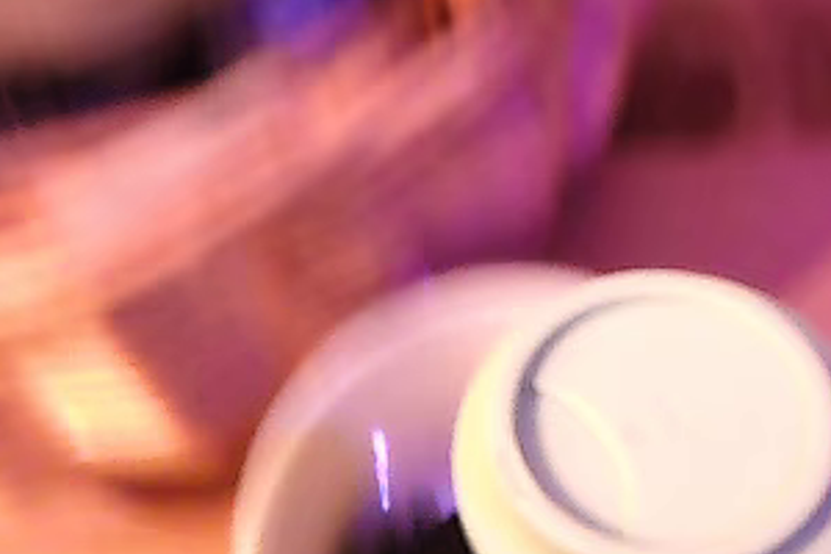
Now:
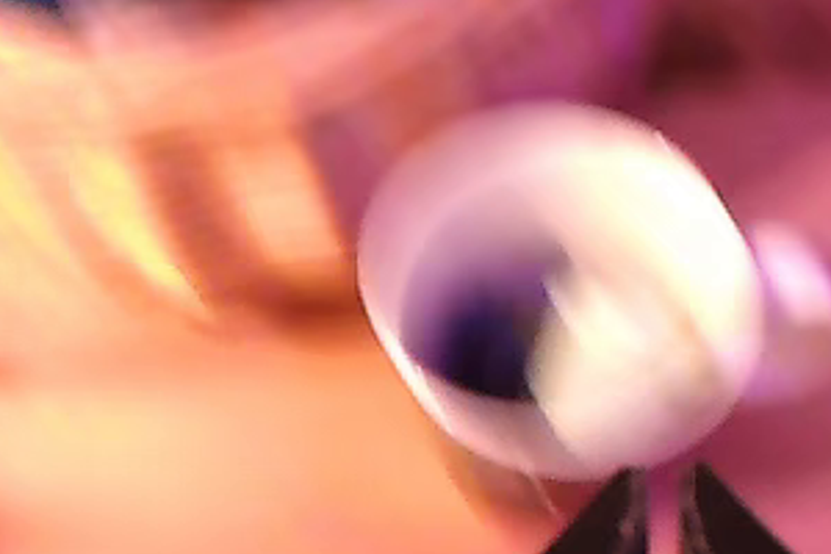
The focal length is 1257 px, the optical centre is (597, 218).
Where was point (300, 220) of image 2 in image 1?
[117, 414]
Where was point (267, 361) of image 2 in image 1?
[96, 542]
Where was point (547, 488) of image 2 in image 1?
out of view
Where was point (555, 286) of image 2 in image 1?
hidden
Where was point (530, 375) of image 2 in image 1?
out of view
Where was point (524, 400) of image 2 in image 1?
out of view
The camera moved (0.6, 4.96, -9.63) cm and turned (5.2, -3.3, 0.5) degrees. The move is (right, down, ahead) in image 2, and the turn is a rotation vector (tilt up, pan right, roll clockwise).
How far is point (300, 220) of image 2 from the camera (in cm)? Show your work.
Same point in image 1: (117, 414)
Lens distortion: small
Without the rotation = (117, 414) rotated by (-5.2, 3.3, -0.5) degrees = (193, 532)
Disparity in y = 532 - 220 = 312 px
Pixels from centre = 532 - 218 = 314 px
Depth = (focal length * move down - pixels from centre * move ahead) / disparity = (1257 * 4.96 - 314 * (-9.63)) / 312 = (6234.72 - (-3023.82)) / 312 = 9258.54 / 312 = 29.7 cm
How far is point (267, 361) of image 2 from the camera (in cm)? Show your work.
Same point in image 1: (96, 542)
Lens distortion: small
Without the rotation = (96, 542) rotated by (-5.2, 3.3, -0.5) degrees = (169, 663)
Disparity in y = 663 - 361 = 302 px
Pixels from centre = 663 - 218 = 445 px
Depth = (focal length * move down - pixels from centre * move ahead) / disparity = (1257 * 4.96 - 445 * (-9.63)) / 302 = (6234.72 - (-4285.35)) / 302 = 10520.07 / 302 = 34.8 cm
